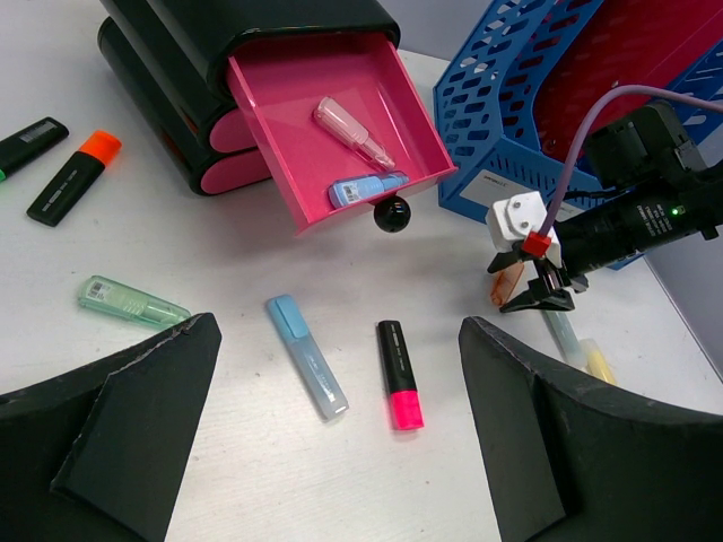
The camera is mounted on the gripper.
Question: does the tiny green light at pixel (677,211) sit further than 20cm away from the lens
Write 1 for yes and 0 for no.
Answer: 1

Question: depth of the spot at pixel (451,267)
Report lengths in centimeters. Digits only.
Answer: 53.0

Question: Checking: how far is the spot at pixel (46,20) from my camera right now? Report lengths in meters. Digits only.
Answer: 0.464

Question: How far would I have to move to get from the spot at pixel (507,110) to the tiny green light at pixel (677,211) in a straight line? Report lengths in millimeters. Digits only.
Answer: 258

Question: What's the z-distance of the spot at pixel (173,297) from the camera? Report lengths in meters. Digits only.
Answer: 0.376

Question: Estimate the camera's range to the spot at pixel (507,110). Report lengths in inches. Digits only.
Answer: 21.9

